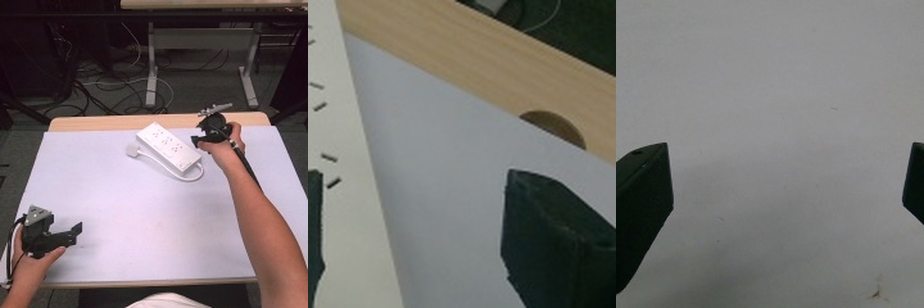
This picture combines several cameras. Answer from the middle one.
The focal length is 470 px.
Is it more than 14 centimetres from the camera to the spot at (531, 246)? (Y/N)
N

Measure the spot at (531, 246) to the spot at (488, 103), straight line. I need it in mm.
approx 202 millimetres

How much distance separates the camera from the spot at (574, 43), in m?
Roughly 1.358 metres from the viewpoint.

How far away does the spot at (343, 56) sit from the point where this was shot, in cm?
I'd say 24.4 centimetres.

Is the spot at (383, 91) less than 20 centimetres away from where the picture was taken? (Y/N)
N

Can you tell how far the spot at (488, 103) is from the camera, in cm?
About 28.6 centimetres from the camera.

